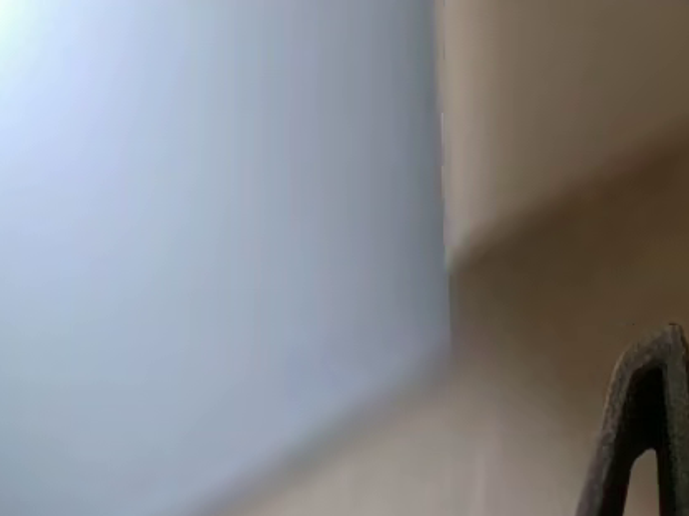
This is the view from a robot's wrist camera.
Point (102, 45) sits 77.1 cm from the camera.
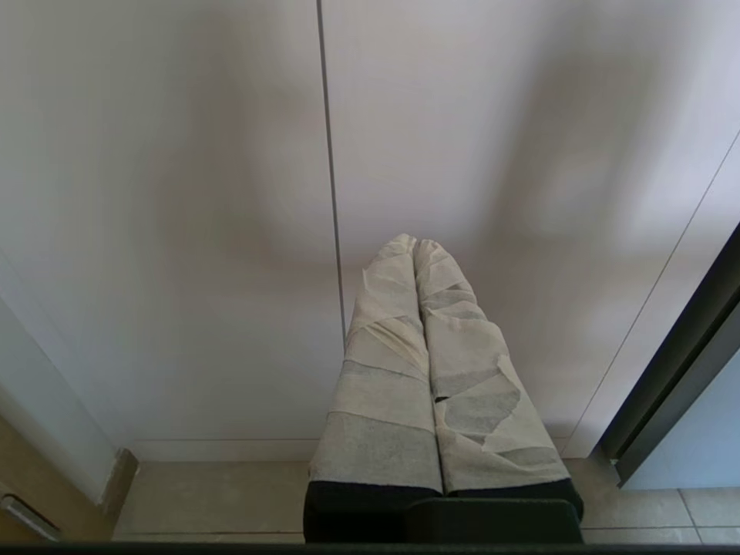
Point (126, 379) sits 85.3 cm from the camera.
